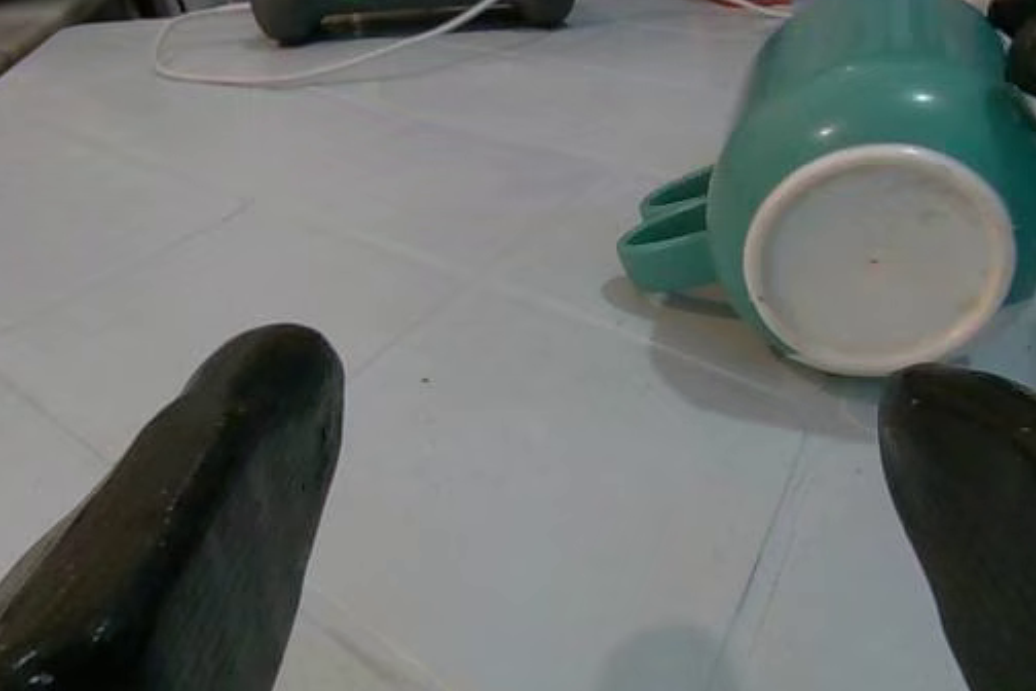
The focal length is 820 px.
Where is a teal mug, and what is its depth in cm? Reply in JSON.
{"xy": [876, 206], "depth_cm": 17.5}
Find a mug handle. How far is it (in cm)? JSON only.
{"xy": [667, 247], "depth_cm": 22.8}
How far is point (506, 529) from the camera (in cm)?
17.6
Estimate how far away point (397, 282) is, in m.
0.266
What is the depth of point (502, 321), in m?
0.245
